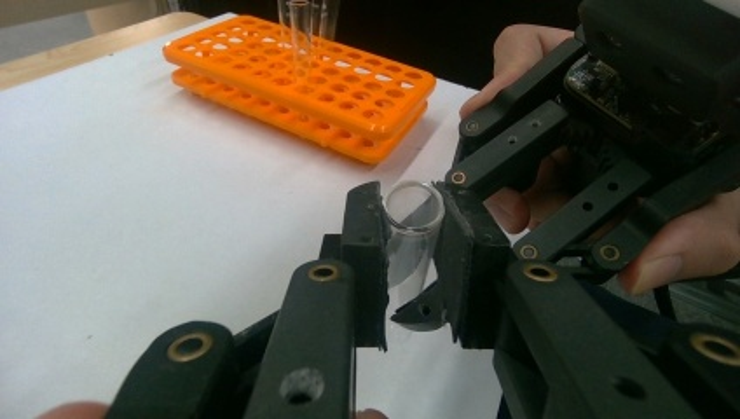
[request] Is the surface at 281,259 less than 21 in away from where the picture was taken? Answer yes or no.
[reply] yes
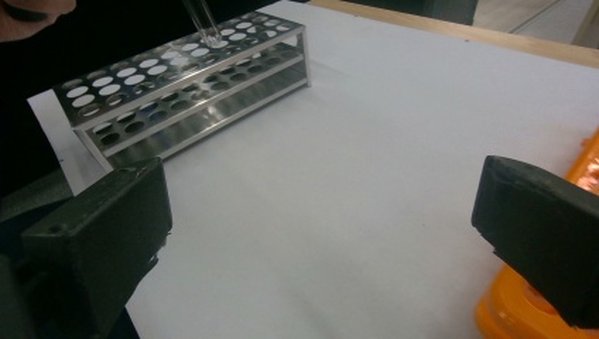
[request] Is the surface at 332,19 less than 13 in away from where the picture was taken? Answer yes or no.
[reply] no
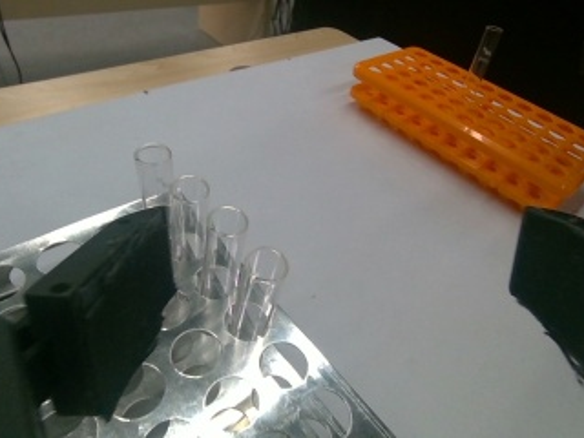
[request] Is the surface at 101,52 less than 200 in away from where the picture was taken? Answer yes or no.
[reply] yes
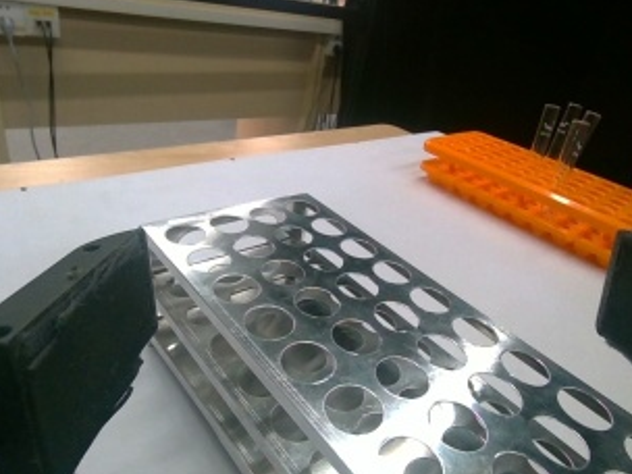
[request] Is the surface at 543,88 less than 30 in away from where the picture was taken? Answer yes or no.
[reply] no
